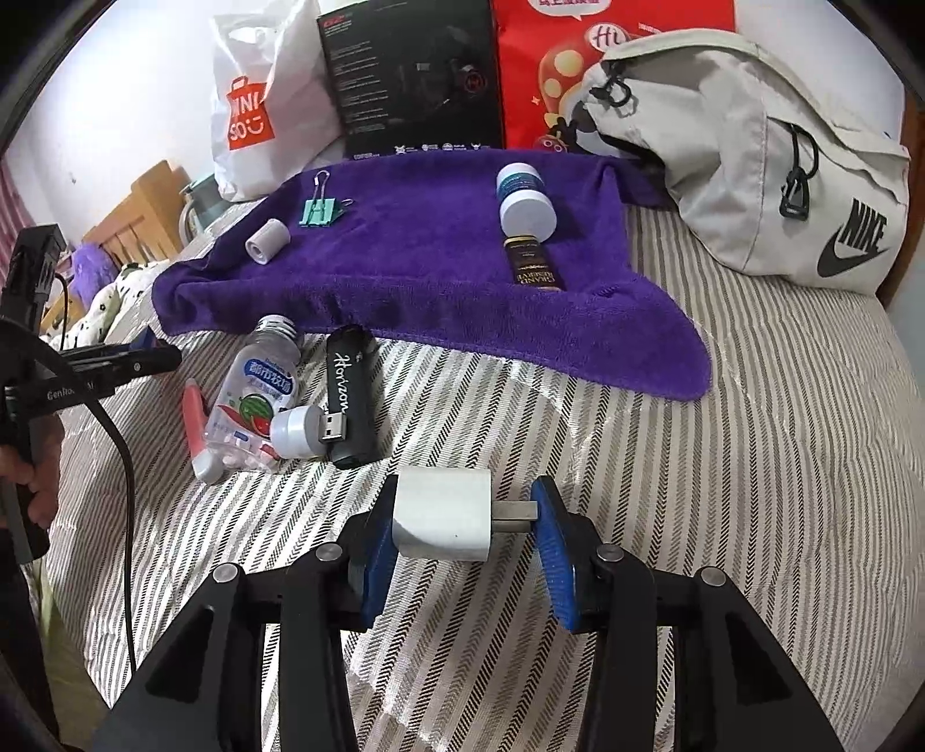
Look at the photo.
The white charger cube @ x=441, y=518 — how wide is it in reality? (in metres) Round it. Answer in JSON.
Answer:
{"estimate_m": 0.03}
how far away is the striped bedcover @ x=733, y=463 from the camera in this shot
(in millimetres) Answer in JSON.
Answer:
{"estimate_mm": 126}
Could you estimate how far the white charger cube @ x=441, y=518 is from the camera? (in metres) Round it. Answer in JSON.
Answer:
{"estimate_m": 0.09}
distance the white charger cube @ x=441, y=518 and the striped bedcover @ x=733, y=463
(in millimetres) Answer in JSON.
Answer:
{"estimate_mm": 131}
